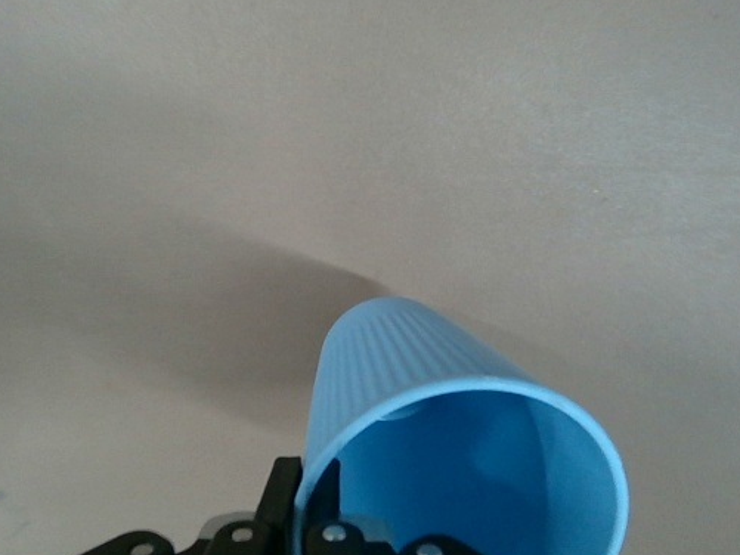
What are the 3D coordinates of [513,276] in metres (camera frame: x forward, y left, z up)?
(0.262, -0.064, 0.000)

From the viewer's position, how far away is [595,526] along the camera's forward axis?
0.146 metres

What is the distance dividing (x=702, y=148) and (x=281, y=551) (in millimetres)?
237

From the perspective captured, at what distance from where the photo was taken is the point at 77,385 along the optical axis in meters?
0.263

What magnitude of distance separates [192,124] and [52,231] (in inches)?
3.12

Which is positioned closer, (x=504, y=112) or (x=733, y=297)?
(x=504, y=112)

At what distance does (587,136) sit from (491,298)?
0.262 feet

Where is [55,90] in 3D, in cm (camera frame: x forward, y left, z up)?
(23.2, 13.1, 7.8)

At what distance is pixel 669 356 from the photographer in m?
0.275

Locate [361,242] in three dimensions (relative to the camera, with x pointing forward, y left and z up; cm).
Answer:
(25.4, 0.4, 1.5)

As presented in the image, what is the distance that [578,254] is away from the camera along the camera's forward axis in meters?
0.261

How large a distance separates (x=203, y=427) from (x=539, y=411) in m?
0.164

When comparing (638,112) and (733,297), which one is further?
(733,297)

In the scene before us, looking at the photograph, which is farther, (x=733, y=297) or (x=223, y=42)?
(x=733, y=297)

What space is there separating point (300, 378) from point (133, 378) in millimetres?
79

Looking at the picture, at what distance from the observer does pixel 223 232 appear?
25.0 cm

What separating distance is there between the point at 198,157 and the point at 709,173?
0.220 metres

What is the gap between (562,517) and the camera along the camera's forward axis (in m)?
0.158

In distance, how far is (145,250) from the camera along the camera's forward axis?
25.0 cm

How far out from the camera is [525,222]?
25.6 centimetres

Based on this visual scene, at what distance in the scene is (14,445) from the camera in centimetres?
26.9
